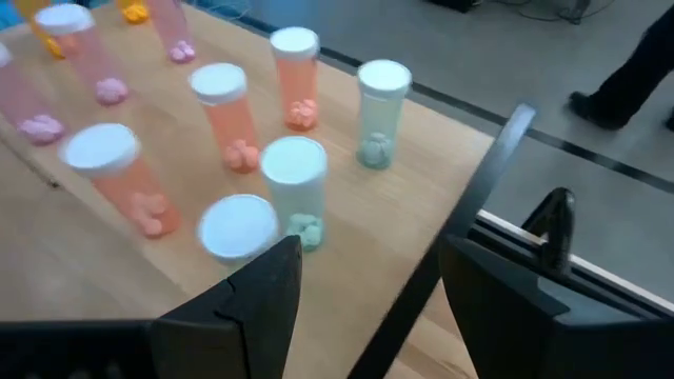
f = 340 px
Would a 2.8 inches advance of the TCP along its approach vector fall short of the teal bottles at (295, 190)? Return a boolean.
False
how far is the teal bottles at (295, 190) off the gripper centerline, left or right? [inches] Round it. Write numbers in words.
One inch to the left
